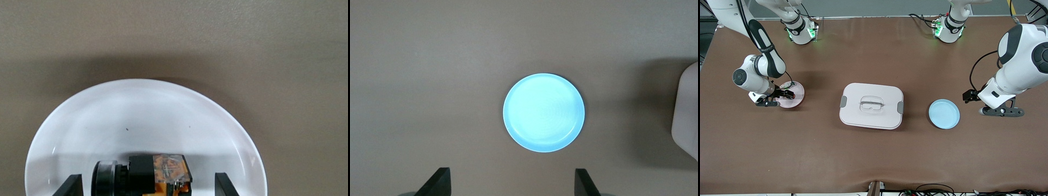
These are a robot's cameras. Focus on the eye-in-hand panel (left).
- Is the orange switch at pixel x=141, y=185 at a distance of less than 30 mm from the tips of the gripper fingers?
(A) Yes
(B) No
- A
